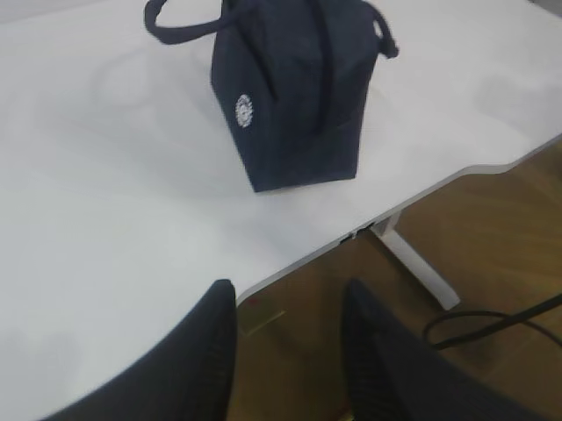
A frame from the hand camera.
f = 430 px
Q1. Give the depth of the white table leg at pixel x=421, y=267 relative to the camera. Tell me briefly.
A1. Estimated at 130.8 cm.

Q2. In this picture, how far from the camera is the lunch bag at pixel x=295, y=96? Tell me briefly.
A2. Close to 36.3 cm.

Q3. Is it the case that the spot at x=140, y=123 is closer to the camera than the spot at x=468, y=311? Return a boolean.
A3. true

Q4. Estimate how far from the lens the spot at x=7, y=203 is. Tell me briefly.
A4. It's roughly 40.2 cm from the lens.

